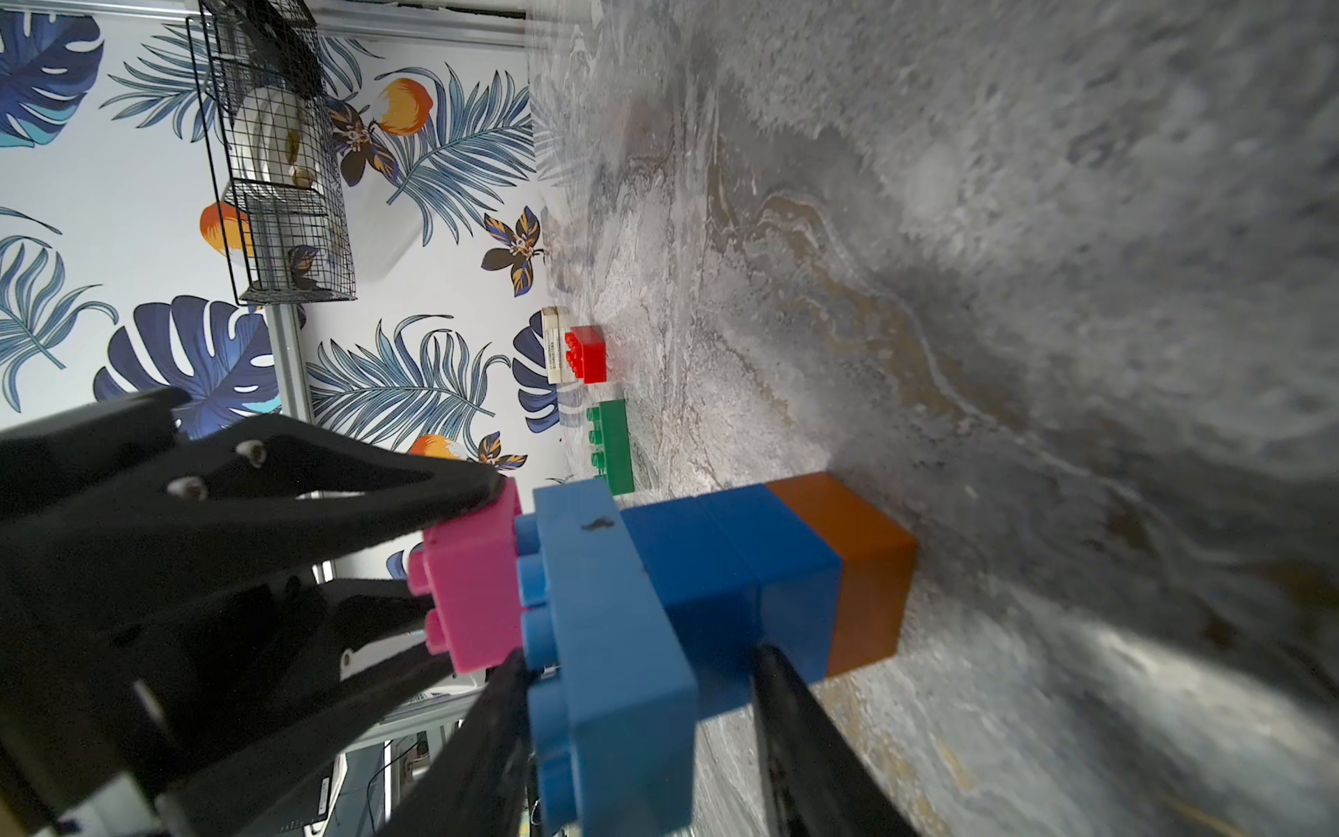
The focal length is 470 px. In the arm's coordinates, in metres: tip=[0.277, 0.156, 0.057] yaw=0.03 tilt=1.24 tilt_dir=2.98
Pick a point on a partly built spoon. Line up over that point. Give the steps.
Partly built spoon: pixel (731, 579)
Spot straight below the gripper: (879, 612)
Offset right in the image: about 0.005 m, after correcting for the viewing angle (in raw pixels, the point is left of the landing spot)
Offset up in the image: about 0.022 m
Image right, in the arm's axes = (cos(yaw), sin(yaw)) = (cos(0.03), sin(0.03)) = (1.000, 0.030)
Image up, in the arm's axes = (-sin(yaw), cos(yaw)) = (-0.030, 1.000)
Move = offset right * image right + offset up * image up = 0.005 * (1.000, 0.030) + 0.022 * (-0.030, 1.000) = (0.004, 0.022) m
Target = tip + move = (0.277, 0.156) + (0.004, 0.022) = (0.281, 0.178) m
Length of the move = sqrt(0.004^2 + 0.022^2) = 0.022 m
Already lined up (within 0.02 m)? 0.022 >= 0.02, so no
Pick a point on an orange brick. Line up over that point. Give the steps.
Orange brick: pixel (866, 573)
Spot straight below the gripper: (879, 612)
Offset right in the image: about 0.008 m, after correcting for the viewing angle (in raw pixels, the point is left of the landing spot)
Offset up in the image: about 0.019 m
Image right, in the arm's axes = (cos(yaw), sin(yaw)) = (cos(0.03), sin(0.03)) = (1.000, 0.030)
Image up, in the arm's axes = (-sin(yaw), cos(yaw)) = (-0.030, 1.000)
Move = offset right * image right + offset up * image up = 0.008 * (1.000, 0.030) + 0.019 * (-0.030, 1.000) = (0.007, 0.019) m
Target = tip + move = (0.277, 0.156) + (0.007, 0.019) = (0.284, 0.175) m
Length of the move = sqrt(0.007^2 + 0.019^2) = 0.02025 m
Already lined up (within 0.02 m)? 0.02025 >= 0.02, so no
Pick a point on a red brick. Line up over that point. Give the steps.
Red brick: pixel (587, 355)
Spot straight below the gripper: (879, 612)
Offset right in the image: about -0.287 m
Offset up in the image: about 0.012 m
Image right, in the arm's axes = (cos(yaw), sin(yaw)) = (cos(0.03), sin(0.03)) = (1.000, 0.030)
Image up, in the arm's axes = (-sin(yaw), cos(yaw)) = (-0.030, 1.000)
Move = offset right * image right + offset up * image up = -0.287 * (1.000, 0.030) + 0.012 * (-0.030, 1.000) = (-0.287, 0.003) m
Target = tip + move = (0.277, 0.156) + (-0.287, 0.003) = (-0.010, 0.159) m
Length of the move = sqrt((-0.287)^2 + 0.003^2) = 0.287 m
Already lined up (within 0.02 m)? 0.287 >= 0.02, so no
